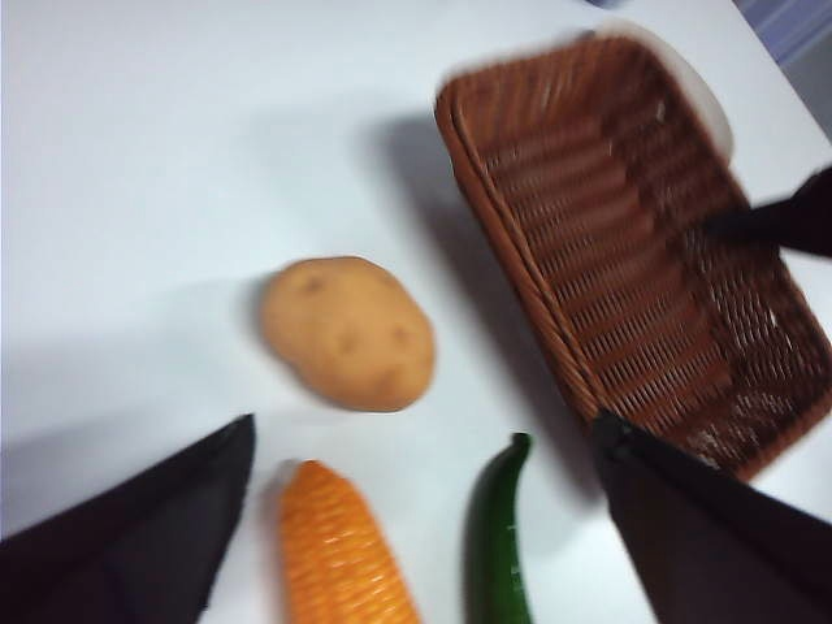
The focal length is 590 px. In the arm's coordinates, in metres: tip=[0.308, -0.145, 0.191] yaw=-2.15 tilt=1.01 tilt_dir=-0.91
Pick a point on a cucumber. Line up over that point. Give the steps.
Cucumber: at (497, 547)
Going straight down, the gripper lands at: (246, 562)
Offset right in the image ≈ 0.110 m
Offset up in the image ≈ 0.010 m
Image right, in the arm's axes = (cos(yaw), sin(yaw)) = (cos(-2.15), sin(-2.15)) = (-0.547, -0.837)
Image up, in the arm's axes = (-sin(yaw), cos(yaw)) = (0.837, -0.547)
Move = offset right × image right + offset up × image up = 0.110 × (-0.547, -0.837) + 0.010 × (0.837, -0.547) = (-0.052, -0.098) m
Goal = tip + move = (0.308, -0.145) + (-0.052, -0.098) = (0.256, -0.243) m
Length of the move = √((-0.052)² + (-0.098)²) = 0.111 m
Already lined up (within 0.02 m)? 0.111 ≥ 0.02, so no
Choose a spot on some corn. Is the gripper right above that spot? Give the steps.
Corn: at (341, 553)
Going straight down, the gripper lands at: (246, 562)
Offset right in the image ≈ 0.024 m
Offset up in the image ≈ -0.004 m
Image right, in the arm's axes = (cos(yaw), sin(yaw)) = (cos(-2.15), sin(-2.15)) = (-0.547, -0.837)
Image up, in the arm's axes = (-sin(yaw), cos(yaw)) = (0.837, -0.547)
Move = offset right × image right + offset up × image up = 0.024 × (-0.547, -0.837) + (-0.004) × (0.837, -0.547) = (-0.016, -0.018) m
Goal = tip + move = (0.308, -0.145) + (-0.016, -0.018) = (0.292, -0.163) m
Length of the move = √((-0.016)² + (-0.018)²) = 0.024 m
Lined up (within 0.02 m)? 0.024 ≥ 0.02, so no
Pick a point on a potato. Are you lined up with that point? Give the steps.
Potato: at (349, 333)
Going straight down, the gripper lands at: (246, 562)
Offset right in the image ≈ 0.016 m
Offset up in the image ≈ 0.086 m
Image right, in the arm's axes = (cos(yaw), sin(yaw)) = (cos(-2.15), sin(-2.15)) = (-0.547, -0.837)
Image up, in the arm's axes = (-sin(yaw), cos(yaw)) = (0.837, -0.547)
Move = offset right × image right + offset up × image up = 0.016 × (-0.547, -0.837) + 0.086 × (0.837, -0.547) = (0.063, -0.060) m
Goal = tip + move = (0.308, -0.145) + (0.063, -0.060) = (0.371, -0.205) m
Length of the move = √(0.063² + (-0.060)²) = 0.087 m
Lined up (within 0.02 m)? 0.087 ≥ 0.02, so no
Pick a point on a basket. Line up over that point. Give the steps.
Basket: at (637, 248)
Going straight down, the gripper lands at: (246, 562)
Offset right in the image ≈ 0.226 m
Offset up in the image ≈ 0.215 m
Image right, in the arm's axes = (cos(yaw), sin(yaw)) = (cos(-2.15), sin(-2.15)) = (-0.547, -0.837)
Image up, in the arm's axes = (-sin(yaw), cos(yaw)) = (0.837, -0.547)
Move = offset right × image right + offset up × image up = 0.226 × (-0.547, -0.837) + 0.215 × (0.837, -0.547) = (0.056, -0.307) m
Goal = tip + move = (0.308, -0.145) + (0.056, -0.307) = (0.364, -0.452) m
Length of the move = √(0.056² + (-0.307)²) = 0.312 m
Already lined up (within 0.02 m)? 0.312 ≥ 0.02, so no
